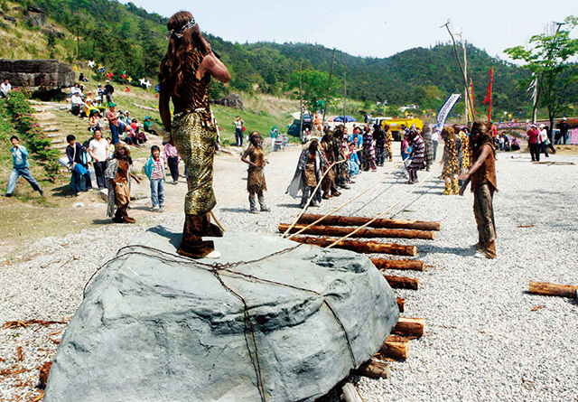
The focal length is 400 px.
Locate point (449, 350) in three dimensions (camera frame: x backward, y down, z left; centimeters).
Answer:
(-362, 135, -146)

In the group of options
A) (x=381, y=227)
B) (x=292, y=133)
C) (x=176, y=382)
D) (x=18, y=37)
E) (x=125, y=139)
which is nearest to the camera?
(x=176, y=382)

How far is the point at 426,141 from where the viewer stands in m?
17.6

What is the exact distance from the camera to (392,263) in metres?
5.46

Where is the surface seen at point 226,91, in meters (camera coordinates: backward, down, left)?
(-40.78, -11.19, 6.43)

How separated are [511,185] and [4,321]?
1289 centimetres

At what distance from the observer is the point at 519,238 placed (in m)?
6.79

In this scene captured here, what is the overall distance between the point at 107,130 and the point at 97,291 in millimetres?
15484

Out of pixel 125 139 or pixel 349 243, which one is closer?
pixel 349 243

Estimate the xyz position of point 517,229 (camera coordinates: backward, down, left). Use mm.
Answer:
(-7336, 532, -4200)

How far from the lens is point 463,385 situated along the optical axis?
10.3 ft

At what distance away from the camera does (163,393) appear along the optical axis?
2.45 metres

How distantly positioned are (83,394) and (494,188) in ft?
18.7

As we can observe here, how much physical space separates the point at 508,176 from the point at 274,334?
14.1 metres

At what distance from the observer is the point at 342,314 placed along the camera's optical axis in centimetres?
294

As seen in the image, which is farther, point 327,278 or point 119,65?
point 119,65

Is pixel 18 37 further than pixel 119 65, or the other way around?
pixel 119 65

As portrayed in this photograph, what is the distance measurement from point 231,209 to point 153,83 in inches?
1166

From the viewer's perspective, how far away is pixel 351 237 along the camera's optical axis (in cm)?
709

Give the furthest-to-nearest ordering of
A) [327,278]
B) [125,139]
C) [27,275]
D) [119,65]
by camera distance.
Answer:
[119,65]
[125,139]
[27,275]
[327,278]

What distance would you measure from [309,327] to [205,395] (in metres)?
0.79

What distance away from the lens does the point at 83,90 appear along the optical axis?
20.8 m

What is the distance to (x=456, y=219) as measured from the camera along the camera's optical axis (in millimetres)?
8320
